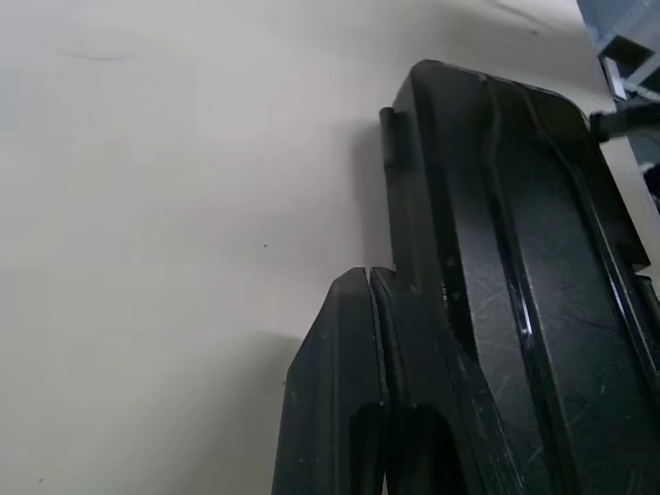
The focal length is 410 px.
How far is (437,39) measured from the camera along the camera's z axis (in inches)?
8.47

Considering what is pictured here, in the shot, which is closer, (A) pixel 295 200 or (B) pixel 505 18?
(A) pixel 295 200

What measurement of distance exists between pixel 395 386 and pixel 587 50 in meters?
0.292

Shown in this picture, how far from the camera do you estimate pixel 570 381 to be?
10.1 cm

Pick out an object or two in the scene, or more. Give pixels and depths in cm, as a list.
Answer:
- case (516, 258): 11.3 cm

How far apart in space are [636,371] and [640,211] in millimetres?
123

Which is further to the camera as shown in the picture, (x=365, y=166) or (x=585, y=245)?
(x=365, y=166)

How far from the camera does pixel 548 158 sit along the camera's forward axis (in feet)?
0.463

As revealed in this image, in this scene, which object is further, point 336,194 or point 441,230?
point 336,194

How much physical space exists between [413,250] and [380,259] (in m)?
0.022

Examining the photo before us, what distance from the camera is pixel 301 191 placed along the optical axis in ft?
0.468

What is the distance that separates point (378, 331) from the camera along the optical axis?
6.8 centimetres

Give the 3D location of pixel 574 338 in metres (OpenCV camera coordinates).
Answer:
(0.065, 0.024, 0.108)

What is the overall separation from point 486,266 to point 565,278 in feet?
0.091

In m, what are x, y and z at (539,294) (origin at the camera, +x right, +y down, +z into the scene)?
(0.057, 0.013, 0.111)

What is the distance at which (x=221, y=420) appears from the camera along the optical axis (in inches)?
3.92

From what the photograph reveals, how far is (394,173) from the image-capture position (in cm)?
14.2

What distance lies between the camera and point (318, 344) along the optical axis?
66 mm
